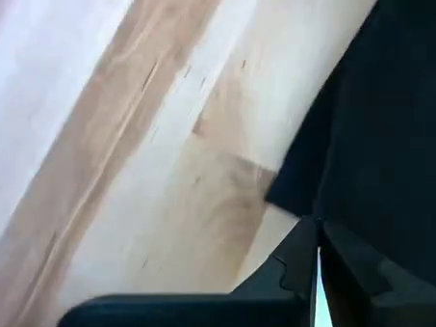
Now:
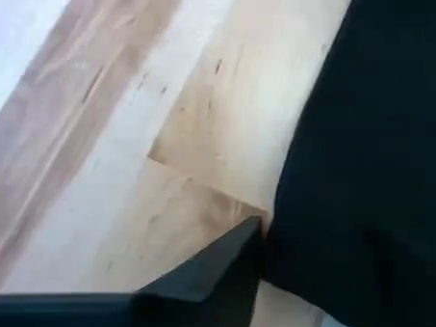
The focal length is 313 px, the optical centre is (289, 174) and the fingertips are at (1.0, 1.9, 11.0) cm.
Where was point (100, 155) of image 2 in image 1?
[157, 129]
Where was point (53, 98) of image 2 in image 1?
[120, 84]
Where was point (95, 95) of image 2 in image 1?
[152, 82]
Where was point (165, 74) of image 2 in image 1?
[204, 67]
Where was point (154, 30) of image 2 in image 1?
[195, 31]
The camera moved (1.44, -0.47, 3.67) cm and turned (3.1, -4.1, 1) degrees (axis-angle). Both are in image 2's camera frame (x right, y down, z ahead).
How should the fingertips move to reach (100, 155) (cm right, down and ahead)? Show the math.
Same point in image 1: (157, 129)
Lens distortion: small
Without the rotation = (157, 129) rotated by (-3.1, 4.1, -1) degrees = (183, 149)
Parallax in x = 183 − 100 = 83 px
Pixels from centre = 183 − 289 = -106 px
Depth = (focal length × move right − pixels from centre × move ahead) / parallax = (313 × 1.44 − (-106) × 3.67) / 83 = (450.72 − (-389.02)) / 83 = 839.74 / 83 = 10.1 cm
Right of the camera = (x − centre x) × depth / focal length = (100 − 289) × 10.1 / 313 = -6.1 cm
Down from the camera = (y − centre y) × depth / focal length = (155 − 174) × 10.1 / 313 = -0.6 cm
Offset = (right, down, depth) − fingertips = (-6.1, -0.6, 10.1) − (1.0, 1.9, 11.0) = (-7.1, -2.5, -0.9) cm
Between the fingers? no
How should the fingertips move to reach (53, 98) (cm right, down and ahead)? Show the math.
Same point in image 1: (120, 84)
Lens distortion: small
Without the rotation = (120, 84) rotated by (-3.1, 4.1, -1) degrees = (149, 107)
Parallax in x = 149 − 53 = 96 px
Pixels from centre = 149 − 289 = -140 px
Depth = (focal length × move right − pixels from centre × move ahead) / parallax = (313 × 1.44 − (-140) × 3.67) / 96 = (450.72 − (-513.8)) / 96 = 964.52 / 96 = 10.0 cm
Right of the camera = (x − centre x) × depth / focal length = (53 − 289) × 10.0 / 313 = -7.5 cm
Down from the camera = (y − centre y) × depth / focal length = (98 − 174) × 10.0 / 313 = -2.4 cm
Offset = (right, down, depth) − fingertips = (-7.5, -2.4, 10.0) − (1.0, 1.9, 11.0) = (-8.5, -4.3, -1.0) cm
Between the fingers? no
